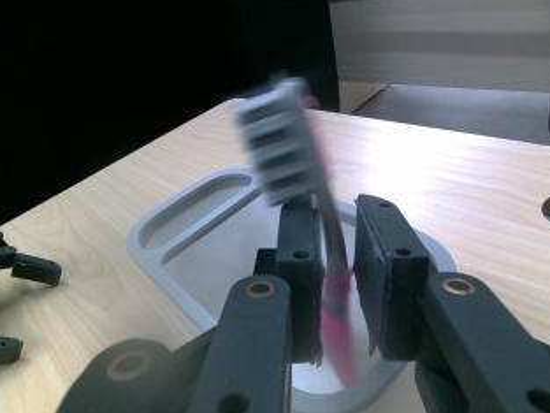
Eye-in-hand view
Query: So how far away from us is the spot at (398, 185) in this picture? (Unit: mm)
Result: 351 mm
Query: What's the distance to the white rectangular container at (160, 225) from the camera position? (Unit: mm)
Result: 207 mm
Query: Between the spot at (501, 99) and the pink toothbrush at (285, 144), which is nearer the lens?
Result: the pink toothbrush at (285, 144)
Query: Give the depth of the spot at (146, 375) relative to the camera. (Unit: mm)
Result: 55 mm
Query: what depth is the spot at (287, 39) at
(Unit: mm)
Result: 1112 mm
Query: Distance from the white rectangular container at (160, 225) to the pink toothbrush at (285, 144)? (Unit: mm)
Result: 133 mm
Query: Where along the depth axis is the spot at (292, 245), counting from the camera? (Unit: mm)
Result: 81 mm
